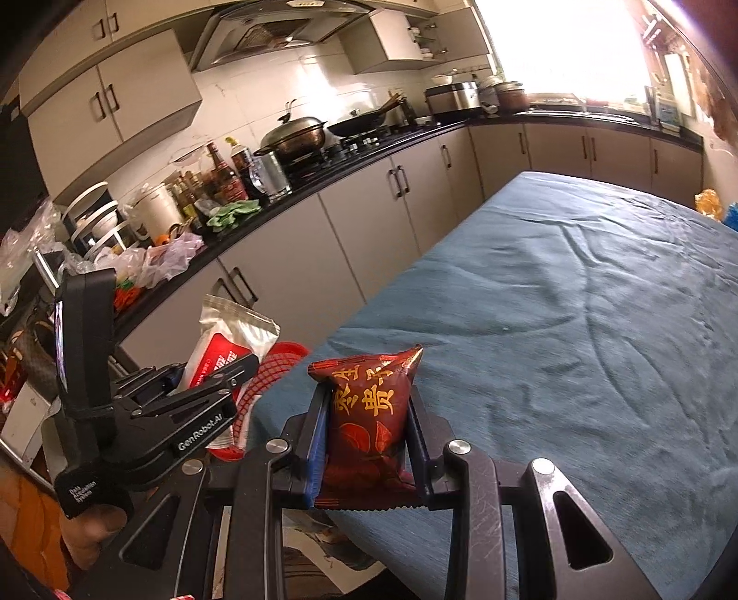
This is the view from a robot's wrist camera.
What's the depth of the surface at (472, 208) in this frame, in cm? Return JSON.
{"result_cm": 154.1}

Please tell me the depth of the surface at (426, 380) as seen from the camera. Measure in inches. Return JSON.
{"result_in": 8.7}

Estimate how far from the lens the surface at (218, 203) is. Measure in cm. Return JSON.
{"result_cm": 87.0}

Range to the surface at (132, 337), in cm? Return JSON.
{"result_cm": 58.5}

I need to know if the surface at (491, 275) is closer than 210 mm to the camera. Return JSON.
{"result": false}

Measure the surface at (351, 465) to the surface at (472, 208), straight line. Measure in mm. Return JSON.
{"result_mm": 1753}

